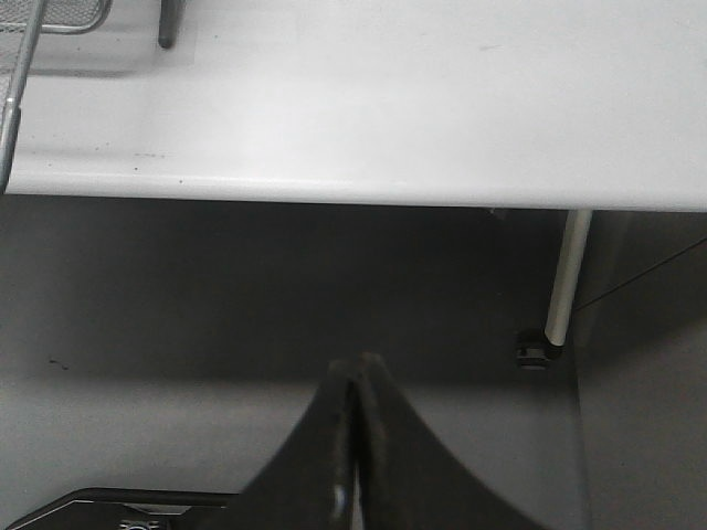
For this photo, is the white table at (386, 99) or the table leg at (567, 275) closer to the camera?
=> white table
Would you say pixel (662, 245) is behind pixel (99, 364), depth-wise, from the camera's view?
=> no
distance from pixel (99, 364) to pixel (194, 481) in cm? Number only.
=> 29.7
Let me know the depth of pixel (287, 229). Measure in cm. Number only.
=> 116.2
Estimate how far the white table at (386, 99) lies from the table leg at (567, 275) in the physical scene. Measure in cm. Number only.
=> 65.1
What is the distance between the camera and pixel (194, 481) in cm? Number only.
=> 101.5
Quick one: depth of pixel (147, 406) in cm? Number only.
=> 105.8
